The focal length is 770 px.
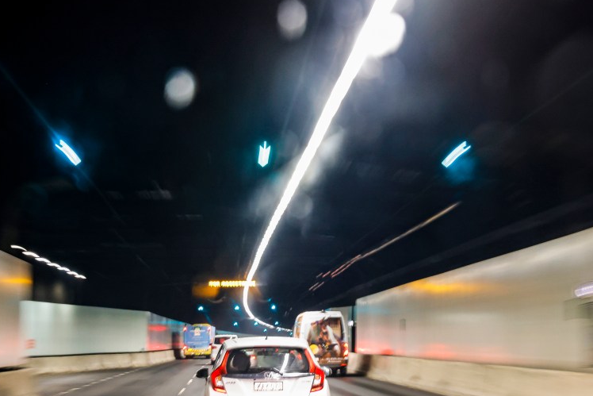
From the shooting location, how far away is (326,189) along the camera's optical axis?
23106 millimetres

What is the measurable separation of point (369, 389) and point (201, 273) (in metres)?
21.1

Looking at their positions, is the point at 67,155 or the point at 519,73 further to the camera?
the point at 67,155

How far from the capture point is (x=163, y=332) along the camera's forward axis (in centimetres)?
6548

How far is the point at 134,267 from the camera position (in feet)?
141

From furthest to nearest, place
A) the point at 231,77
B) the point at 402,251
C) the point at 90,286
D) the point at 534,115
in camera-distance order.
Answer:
the point at 90,286 → the point at 402,251 → the point at 534,115 → the point at 231,77

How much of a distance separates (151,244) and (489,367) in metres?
17.3

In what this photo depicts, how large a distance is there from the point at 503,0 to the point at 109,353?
3988 centimetres

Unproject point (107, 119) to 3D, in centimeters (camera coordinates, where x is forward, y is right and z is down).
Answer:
(1537, -381, -158)

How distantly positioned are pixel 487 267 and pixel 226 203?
27.4ft

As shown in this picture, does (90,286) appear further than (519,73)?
Yes

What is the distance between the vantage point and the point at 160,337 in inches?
2470

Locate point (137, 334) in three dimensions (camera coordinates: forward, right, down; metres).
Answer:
(51.53, -10.76, 9.23)

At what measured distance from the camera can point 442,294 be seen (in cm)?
2737

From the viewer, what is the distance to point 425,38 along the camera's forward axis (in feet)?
39.5

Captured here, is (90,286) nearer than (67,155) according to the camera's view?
No

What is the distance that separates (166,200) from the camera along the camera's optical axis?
2431cm

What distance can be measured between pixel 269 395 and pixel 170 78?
5.68m

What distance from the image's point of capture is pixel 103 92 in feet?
45.0

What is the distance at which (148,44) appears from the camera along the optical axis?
1186cm

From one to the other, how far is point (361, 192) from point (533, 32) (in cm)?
1233

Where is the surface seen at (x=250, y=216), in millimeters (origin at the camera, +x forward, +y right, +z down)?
(27014, -1608, 643)

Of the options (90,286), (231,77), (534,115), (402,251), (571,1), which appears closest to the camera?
(571,1)
